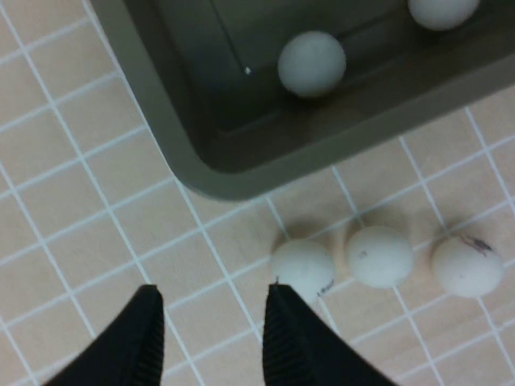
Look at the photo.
Question: For my lab report, what is the width of the ball located at [311, 63]?
Answer: around 39 mm

